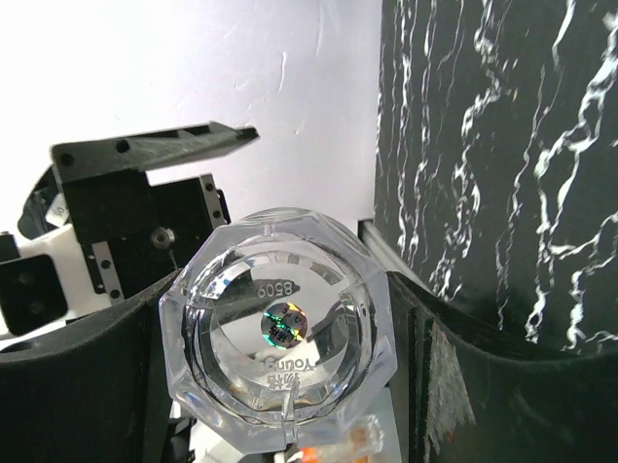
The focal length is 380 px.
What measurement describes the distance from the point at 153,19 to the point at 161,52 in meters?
0.042

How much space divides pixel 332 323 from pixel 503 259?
0.270 m

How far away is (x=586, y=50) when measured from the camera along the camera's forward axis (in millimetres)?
241

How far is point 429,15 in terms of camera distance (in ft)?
1.380

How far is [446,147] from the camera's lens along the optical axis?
0.413 meters

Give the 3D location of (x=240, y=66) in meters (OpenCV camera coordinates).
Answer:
(-0.104, -0.251, 0.582)

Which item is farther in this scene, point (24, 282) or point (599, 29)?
point (599, 29)

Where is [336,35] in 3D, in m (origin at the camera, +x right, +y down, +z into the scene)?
(0.042, -0.302, 0.589)

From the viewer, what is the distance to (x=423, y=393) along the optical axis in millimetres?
100

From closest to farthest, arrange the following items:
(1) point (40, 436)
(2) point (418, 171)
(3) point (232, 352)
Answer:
(1) point (40, 436) → (3) point (232, 352) → (2) point (418, 171)

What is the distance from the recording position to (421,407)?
10.2cm

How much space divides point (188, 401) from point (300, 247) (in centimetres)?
5.7

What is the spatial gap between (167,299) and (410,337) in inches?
2.84

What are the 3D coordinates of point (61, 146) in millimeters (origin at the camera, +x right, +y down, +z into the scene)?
(-117, -40, 180)

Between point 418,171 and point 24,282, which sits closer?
point 24,282

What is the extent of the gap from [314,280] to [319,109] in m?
0.549

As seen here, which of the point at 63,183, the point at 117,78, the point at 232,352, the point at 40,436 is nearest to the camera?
the point at 40,436

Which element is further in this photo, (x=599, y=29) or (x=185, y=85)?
(x=185, y=85)

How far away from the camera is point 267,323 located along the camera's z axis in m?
0.124

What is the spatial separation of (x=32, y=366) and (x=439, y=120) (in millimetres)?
434

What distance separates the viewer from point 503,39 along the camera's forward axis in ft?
1.025

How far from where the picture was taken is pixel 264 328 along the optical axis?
12.4 centimetres

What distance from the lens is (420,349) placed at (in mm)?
103
